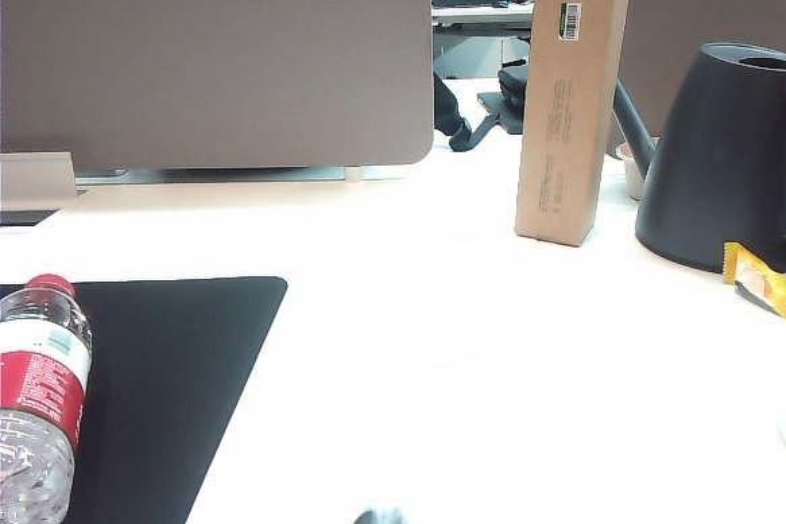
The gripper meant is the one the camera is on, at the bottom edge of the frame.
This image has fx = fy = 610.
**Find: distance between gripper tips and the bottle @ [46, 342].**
Roughly 31 centimetres.

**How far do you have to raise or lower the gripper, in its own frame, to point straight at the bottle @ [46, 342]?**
12 centimetres down.

